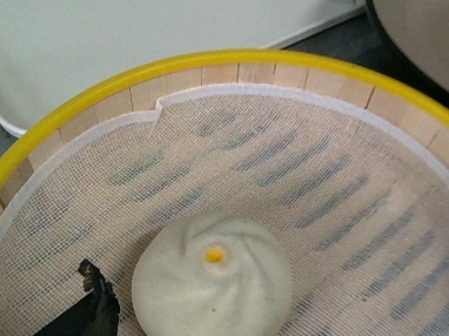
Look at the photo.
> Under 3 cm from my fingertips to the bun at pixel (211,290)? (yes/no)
no
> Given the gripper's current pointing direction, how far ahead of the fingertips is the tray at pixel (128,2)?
28.3 cm
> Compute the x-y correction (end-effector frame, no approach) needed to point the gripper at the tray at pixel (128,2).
10.7 cm left / 2.6 cm up
